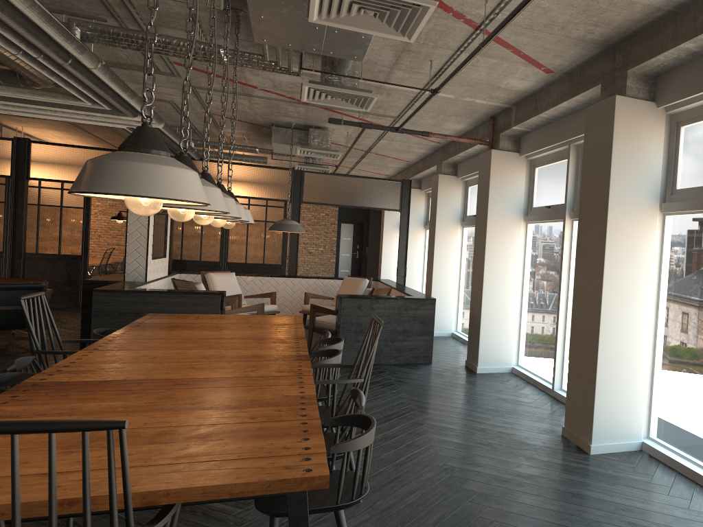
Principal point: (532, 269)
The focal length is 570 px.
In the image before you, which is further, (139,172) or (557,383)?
(557,383)

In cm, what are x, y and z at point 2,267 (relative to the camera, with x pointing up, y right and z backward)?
(2, -891, -960)

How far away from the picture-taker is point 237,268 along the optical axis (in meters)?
11.0

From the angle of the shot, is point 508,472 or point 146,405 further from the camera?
point 508,472

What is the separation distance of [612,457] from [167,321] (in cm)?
347

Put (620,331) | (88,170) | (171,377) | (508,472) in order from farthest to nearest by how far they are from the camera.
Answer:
(620,331) → (508,472) → (171,377) → (88,170)

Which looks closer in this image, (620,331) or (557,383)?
(620,331)

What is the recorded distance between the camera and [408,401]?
5.38m

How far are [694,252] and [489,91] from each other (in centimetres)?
292

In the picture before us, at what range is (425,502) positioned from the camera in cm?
328

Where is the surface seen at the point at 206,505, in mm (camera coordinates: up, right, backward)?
(-1274, -1756, -3081)

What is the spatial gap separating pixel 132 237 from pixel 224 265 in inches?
163

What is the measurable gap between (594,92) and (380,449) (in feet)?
10.9

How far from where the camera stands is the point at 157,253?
7501 mm

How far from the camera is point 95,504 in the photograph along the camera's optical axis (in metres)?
1.44

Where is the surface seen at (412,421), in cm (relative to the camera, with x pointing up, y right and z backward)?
(-128, -100, -478)

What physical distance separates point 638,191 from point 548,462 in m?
2.08

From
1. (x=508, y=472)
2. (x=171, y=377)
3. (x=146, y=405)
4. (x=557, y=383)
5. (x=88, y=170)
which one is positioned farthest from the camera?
(x=557, y=383)

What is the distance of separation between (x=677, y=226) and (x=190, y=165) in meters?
3.19

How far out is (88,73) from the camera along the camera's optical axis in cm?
482

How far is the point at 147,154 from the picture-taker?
169 centimetres

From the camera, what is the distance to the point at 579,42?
14.3 ft

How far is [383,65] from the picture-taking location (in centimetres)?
523
